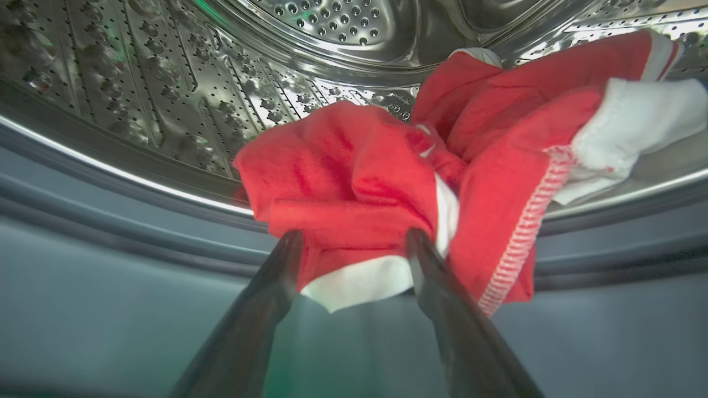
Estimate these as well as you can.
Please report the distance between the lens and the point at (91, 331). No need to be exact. 11 cm.
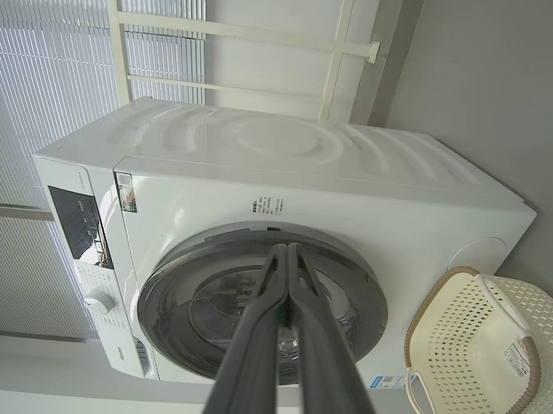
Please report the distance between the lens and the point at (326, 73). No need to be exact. 99 cm.
